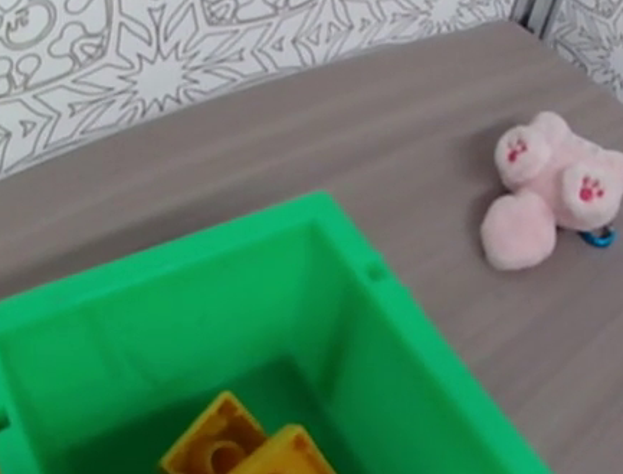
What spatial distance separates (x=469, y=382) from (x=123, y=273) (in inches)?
3.90

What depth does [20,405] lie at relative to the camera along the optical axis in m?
0.139

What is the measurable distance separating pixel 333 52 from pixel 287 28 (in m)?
0.052

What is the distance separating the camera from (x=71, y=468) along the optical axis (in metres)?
0.185

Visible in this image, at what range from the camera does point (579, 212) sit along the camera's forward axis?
273mm

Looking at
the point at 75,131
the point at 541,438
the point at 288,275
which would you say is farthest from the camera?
the point at 75,131

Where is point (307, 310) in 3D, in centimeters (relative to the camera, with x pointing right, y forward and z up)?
(-0.1, 20.5, -2.5)

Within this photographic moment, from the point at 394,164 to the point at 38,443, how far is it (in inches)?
9.36

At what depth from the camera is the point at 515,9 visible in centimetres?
50.5

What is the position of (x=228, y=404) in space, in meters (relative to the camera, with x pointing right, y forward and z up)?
(-0.026, 0.178, -0.051)

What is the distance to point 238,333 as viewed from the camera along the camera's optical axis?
0.656ft

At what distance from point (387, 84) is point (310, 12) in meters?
0.072

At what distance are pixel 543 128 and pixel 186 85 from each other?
215 millimetres

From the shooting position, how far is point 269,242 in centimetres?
17.9

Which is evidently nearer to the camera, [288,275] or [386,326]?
[386,326]

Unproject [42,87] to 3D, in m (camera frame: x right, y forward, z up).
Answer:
(-0.148, 0.301, 0.085)

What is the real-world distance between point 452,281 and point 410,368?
12.1 centimetres

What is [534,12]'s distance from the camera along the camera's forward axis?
49.4 cm

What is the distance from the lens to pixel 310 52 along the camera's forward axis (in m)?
0.408

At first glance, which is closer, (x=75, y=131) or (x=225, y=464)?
(x=225, y=464)

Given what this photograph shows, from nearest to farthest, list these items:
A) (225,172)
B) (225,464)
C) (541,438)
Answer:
(225,464), (541,438), (225,172)

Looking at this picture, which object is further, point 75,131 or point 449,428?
point 75,131

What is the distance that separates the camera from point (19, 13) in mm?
262
